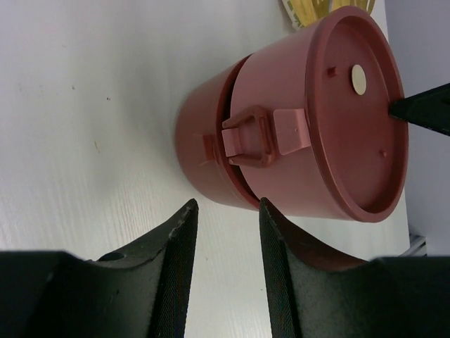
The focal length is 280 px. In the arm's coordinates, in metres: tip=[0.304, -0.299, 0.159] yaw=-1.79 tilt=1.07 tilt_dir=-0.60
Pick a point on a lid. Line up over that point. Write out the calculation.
Lid: pixel (360, 144)
Spot straight below the gripper: (142, 198)
Gap right in the image ≈ 0.109 m
Gap up in the image ≈ 0.041 m
Image right, in the arm's axes = (cos(yaw), sin(yaw)) = (cos(-1.79), sin(-1.79)) = (-0.217, -0.976)
Image up, in the arm's axes = (-sin(yaw), cos(yaw)) = (0.976, -0.217)
Move = gap right * image right + gap up * image up = 0.109 * (-0.217, -0.976) + 0.041 * (0.976, -0.217) = (0.016, -0.115) m
Goal = tip + move = (0.304, -0.299) + (0.016, -0.115) = (0.320, -0.414) m
Length of the move = sqrt(0.016^2 + (-0.115)^2) = 0.116 m
Lined up before the move (within 0.02 m)? 0.116 >= 0.02, so no
